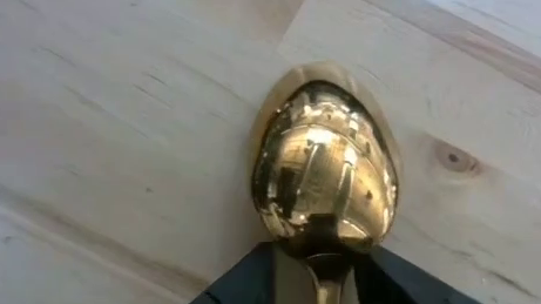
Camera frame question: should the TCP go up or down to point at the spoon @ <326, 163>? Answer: Up.
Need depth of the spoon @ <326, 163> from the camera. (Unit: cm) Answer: 9.3 cm.
